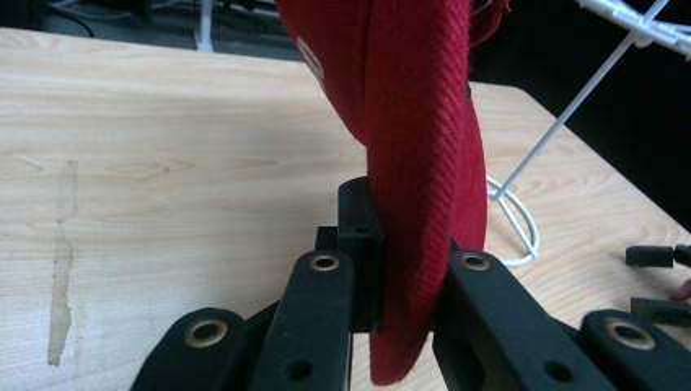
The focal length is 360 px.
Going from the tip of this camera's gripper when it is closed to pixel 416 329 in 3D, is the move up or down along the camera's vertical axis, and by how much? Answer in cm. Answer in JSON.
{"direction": "down", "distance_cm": 2.8}

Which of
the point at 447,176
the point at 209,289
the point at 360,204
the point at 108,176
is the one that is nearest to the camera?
the point at 447,176

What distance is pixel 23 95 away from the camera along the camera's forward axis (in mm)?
284

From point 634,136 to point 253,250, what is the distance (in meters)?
1.293

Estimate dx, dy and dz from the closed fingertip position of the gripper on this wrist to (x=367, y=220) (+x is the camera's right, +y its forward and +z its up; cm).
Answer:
(-0.5, -2.6, -0.4)

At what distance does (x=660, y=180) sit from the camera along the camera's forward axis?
103.8 cm

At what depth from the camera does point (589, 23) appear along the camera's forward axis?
1120mm

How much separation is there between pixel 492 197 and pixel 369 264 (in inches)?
13.22

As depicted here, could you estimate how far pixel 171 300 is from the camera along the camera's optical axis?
0.213 m

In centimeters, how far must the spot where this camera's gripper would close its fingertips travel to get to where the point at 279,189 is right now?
20.3

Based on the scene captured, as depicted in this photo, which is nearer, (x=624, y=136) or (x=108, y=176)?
(x=108, y=176)

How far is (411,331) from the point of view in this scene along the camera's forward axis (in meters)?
0.079

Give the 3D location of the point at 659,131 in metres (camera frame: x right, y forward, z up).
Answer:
(0.926, 1.036, 0.191)

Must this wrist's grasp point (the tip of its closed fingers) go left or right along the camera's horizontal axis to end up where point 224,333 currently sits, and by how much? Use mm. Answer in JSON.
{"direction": "left", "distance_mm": 29}

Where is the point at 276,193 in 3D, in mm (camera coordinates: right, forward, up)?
(-59, 300, 2)

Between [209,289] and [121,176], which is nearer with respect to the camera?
[209,289]

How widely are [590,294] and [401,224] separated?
1.179 feet

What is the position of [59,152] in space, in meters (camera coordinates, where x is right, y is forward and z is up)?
(-0.211, 0.258, 0.032)

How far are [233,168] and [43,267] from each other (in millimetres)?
143

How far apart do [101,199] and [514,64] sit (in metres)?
1.418

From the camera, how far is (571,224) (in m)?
0.420

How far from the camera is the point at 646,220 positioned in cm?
48.7

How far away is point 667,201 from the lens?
1.026m

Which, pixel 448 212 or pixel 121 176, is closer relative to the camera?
pixel 448 212

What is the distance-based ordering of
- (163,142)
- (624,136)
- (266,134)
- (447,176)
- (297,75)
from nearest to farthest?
(447,176) → (163,142) → (266,134) → (297,75) → (624,136)

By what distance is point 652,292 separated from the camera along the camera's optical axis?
1.239ft

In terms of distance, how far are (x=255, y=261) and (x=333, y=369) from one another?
0.694ft
